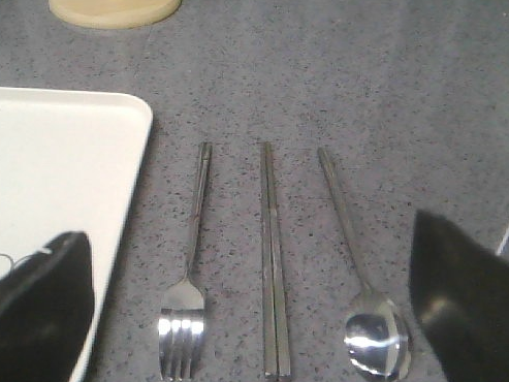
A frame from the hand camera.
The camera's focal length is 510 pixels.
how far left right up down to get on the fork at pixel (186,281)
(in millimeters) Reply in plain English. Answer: You'd go 39 mm to the left and 122 mm down.
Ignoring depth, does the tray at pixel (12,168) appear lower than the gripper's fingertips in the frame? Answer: No.
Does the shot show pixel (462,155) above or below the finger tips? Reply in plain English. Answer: Pixel (462,155) appears above the finger tips in the shot.
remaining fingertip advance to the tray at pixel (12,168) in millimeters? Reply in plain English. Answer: Roughly 241 mm.
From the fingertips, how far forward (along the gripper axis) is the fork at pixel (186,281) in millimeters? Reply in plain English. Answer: Roughly 153 mm.
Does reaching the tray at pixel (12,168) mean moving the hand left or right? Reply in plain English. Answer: Left for the tray at pixel (12,168).
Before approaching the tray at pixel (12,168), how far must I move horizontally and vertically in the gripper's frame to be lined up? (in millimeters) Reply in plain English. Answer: The alignment correction needed for the tray at pixel (12,168) in the end effector's frame is 175 mm to the left and 90 mm down.
